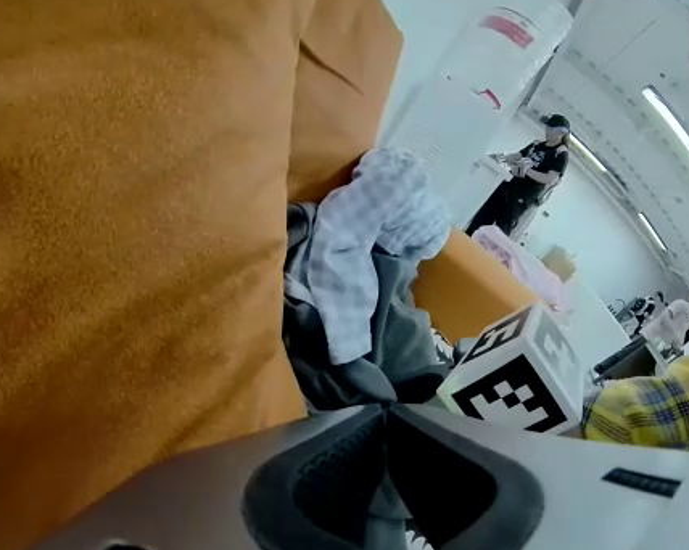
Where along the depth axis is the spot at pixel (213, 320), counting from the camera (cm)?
The camera is 8.9 centimeters from the spot at pixel (213, 320).
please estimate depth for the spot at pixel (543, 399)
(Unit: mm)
About 90 millimeters from the camera.
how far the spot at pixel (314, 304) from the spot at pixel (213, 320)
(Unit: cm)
About 13.0 centimeters.
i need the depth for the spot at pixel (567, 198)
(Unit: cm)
About 380.2 centimeters from the camera.
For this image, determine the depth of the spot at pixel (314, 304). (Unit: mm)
Estimated at 216 millimeters.
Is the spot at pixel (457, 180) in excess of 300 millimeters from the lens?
Yes.
